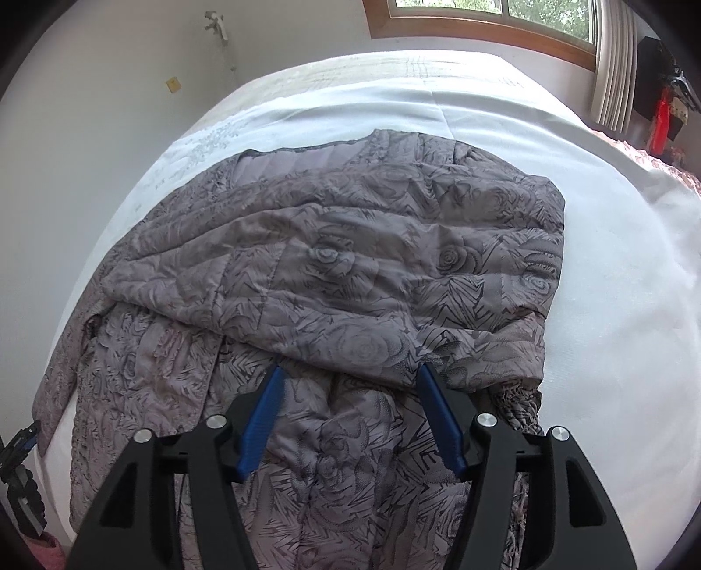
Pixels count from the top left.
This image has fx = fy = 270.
<question>closer one? the point at column 433, row 83 / the point at column 161, row 277</question>
<answer>The point at column 161, row 277.</answer>
<question>What distance is the point at column 543, row 401 from the camera at, in cm? A rough figure will do.</question>
<answer>11 cm.</answer>
<question>dist the point at column 222, row 388 to the point at column 255, row 91, in cm? A rough figure will do.</question>
<answer>81 cm.</answer>
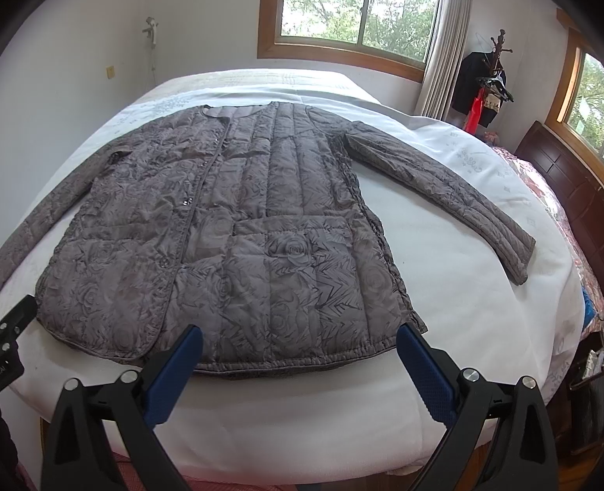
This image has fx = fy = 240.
<question>closer one? the point at column 156, row 126 / the point at column 262, row 360</question>
<answer>The point at column 262, row 360.</answer>
<question>What distance is the point at column 208, row 186 from the camera at, in cm? A rough figure will do.</question>
<answer>28 cm.</answer>
<question>dist the point at column 503, row 222 to the point at column 208, row 186, in cm? A rough figure will do.</question>
<answer>48 cm.</answer>
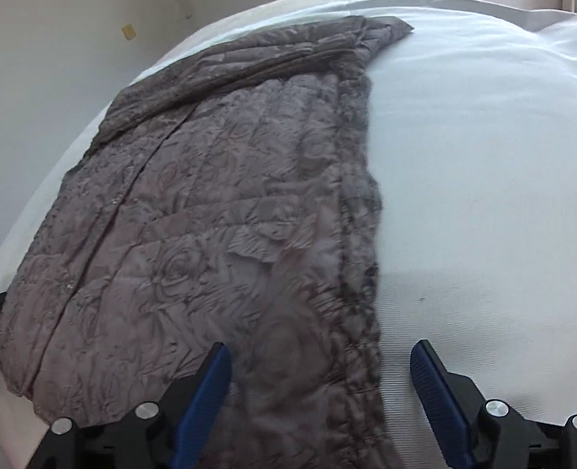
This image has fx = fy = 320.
<question>closer one? the point at column 436, row 463 / the point at column 170, row 120</question>
<answer>The point at column 436, row 463.</answer>
<question>What distance is the point at column 402, row 332 from the camera at, in cm? A rough figure will do.</question>
<answer>13 cm.</answer>
<question>dist the point at column 262, row 158 to the point at column 105, row 65, in cm? A rough figure will do.</question>
<answer>172 cm.</answer>
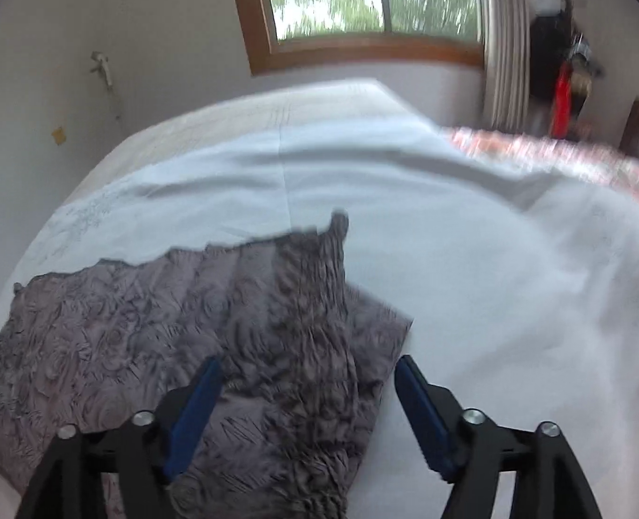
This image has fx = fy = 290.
<question>closer one? the point at column 371, row 309 / the point at column 395, row 397</question>
<answer>The point at column 395, row 397.</answer>
<question>What distance is the point at column 490, row 167 from the camera at, in cm? A rough figure will do.</question>
<answer>35 cm.</answer>
<question>dist the point at column 395, row 397 to the point at column 371, row 309, in cm? A rough figure will do.</question>
<answer>7 cm.</answer>
